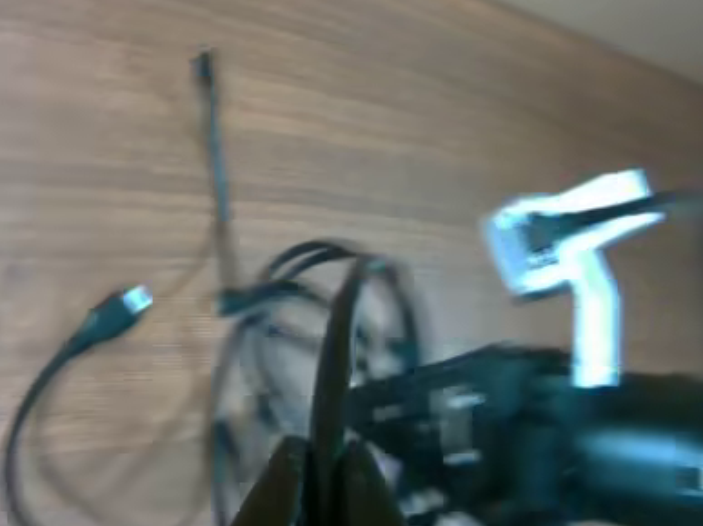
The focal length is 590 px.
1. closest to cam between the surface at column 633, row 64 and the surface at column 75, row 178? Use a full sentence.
Measured from the camera, the closer of the surface at column 633, row 64 and the surface at column 75, row 178 is the surface at column 75, row 178.
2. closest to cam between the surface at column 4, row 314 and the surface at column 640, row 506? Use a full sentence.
Measured from the camera, the closer of the surface at column 4, row 314 and the surface at column 640, row 506 is the surface at column 640, row 506.
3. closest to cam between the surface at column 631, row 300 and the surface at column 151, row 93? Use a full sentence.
Measured from the camera, the closer of the surface at column 631, row 300 and the surface at column 151, row 93 is the surface at column 151, row 93.
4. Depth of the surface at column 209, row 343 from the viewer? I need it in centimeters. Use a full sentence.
Seen from the camera, the surface at column 209, row 343 lies at a depth of 37.3 cm.
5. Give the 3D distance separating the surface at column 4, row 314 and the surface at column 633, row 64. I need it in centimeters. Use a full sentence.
The vector from the surface at column 4, row 314 to the surface at column 633, row 64 has a length of 71.0 cm.
